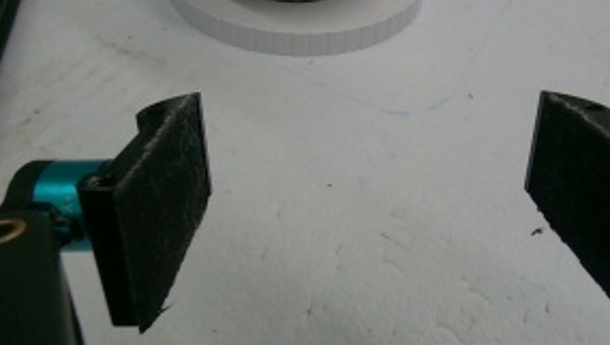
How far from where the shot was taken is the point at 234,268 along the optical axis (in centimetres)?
17.6

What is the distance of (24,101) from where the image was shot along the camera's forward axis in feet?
0.746

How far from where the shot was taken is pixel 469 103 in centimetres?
23.6

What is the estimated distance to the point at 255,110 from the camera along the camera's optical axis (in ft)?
0.748

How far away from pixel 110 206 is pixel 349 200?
0.132 meters

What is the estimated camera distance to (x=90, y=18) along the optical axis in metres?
0.272

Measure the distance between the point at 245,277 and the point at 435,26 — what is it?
194mm

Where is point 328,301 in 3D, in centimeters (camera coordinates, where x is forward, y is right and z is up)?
(16.9, 0.9, -4.6)

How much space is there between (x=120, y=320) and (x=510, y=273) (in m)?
0.147

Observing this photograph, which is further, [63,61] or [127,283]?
[63,61]

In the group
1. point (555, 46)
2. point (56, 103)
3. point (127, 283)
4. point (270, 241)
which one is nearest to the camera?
point (127, 283)

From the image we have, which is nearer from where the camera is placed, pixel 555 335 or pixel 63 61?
pixel 555 335

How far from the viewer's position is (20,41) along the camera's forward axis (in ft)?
0.841

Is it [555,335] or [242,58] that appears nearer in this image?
[555,335]

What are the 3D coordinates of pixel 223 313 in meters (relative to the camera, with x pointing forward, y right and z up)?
(0.165, -0.028, -0.049)

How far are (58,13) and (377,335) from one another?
25.1cm

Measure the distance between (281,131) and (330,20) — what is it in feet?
0.261

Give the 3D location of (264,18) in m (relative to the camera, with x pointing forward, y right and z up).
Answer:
(0.256, -0.022, 0.086)

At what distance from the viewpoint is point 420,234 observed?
7.34 inches

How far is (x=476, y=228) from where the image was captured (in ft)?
0.620

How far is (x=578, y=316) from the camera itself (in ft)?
0.546

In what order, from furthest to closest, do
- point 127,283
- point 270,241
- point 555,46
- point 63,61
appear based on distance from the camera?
point 555,46, point 63,61, point 270,241, point 127,283

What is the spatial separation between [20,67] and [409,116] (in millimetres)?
200
